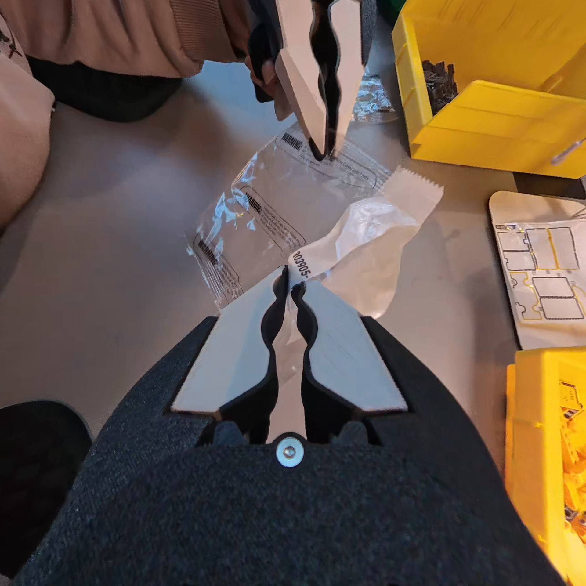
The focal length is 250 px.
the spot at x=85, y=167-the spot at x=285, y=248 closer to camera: the spot at x=285, y=248
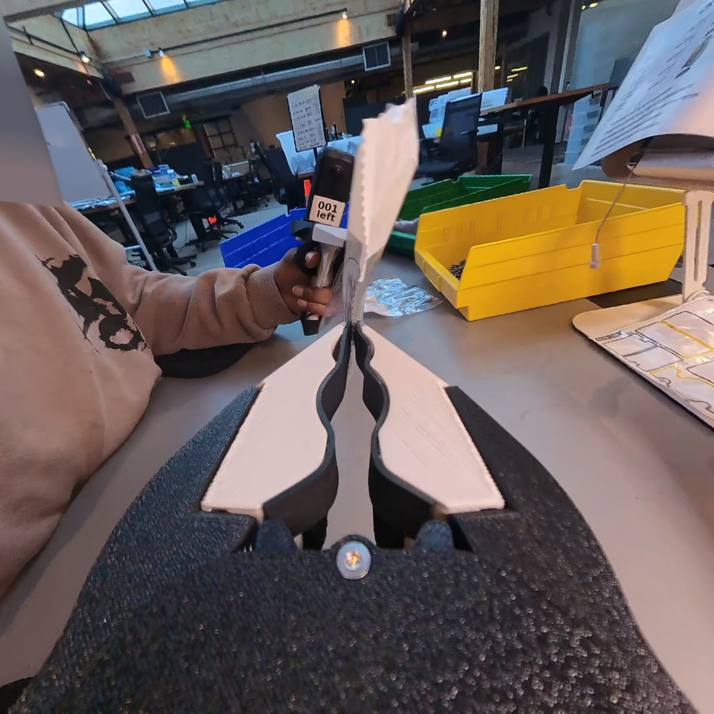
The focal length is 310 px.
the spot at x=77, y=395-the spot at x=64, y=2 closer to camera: the spot at x=77, y=395
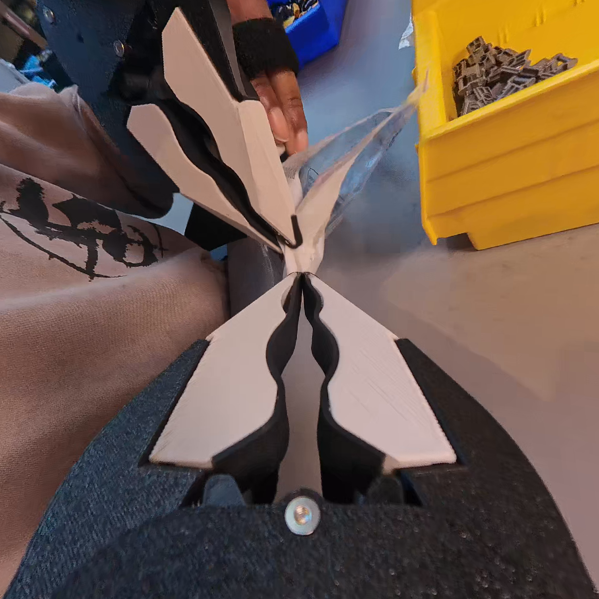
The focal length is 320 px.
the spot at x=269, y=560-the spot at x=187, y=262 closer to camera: the spot at x=269, y=560
